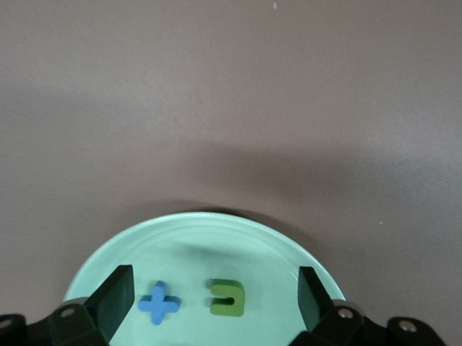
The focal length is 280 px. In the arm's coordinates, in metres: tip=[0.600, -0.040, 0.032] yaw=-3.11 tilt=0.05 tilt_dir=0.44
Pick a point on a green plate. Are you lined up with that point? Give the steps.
Green plate: at (203, 246)
Where the gripper would land: (220, 259)
Gap right in the image: about -0.013 m
Gap up in the image: about 0.009 m
Image right, in the arm's axes = (cos(yaw), sin(yaw)) = (cos(-3.11), sin(-3.11)) = (-1.000, -0.032)
Image up, in the arm's axes = (-sin(yaw), cos(yaw)) = (0.032, -1.000)
Move = gap right * image right + gap up * image up = -0.013 * (-1.000, -0.032) + 0.009 * (0.032, -1.000) = (0.013, -0.009) m
New position = tip + move = (0.600, -0.040) + (0.013, -0.009) = (0.613, -0.049) m
Distance to move = sqrt(0.013^2 + (-0.009)^2) = 0.016 m
Lined up (within 0.02 m)? 0.016 < 0.02, so yes
